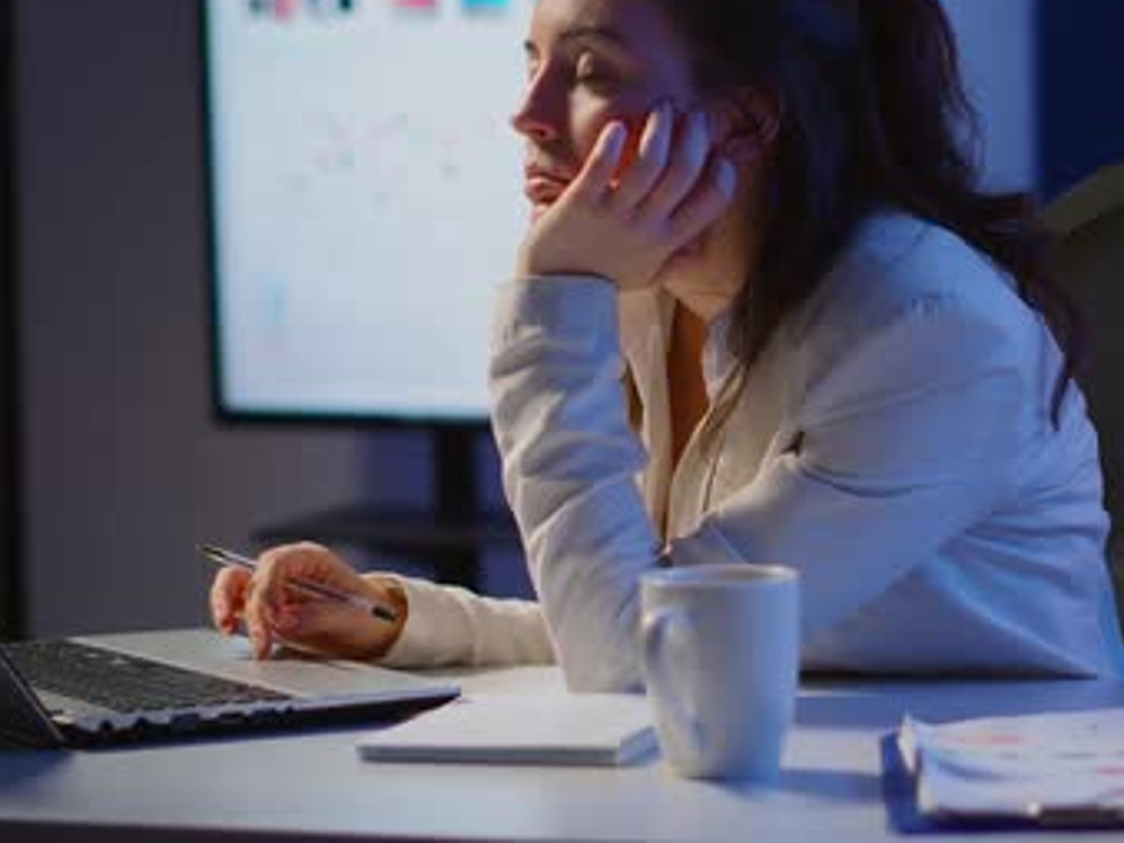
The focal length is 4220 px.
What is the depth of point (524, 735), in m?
2.40
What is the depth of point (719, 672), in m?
2.32
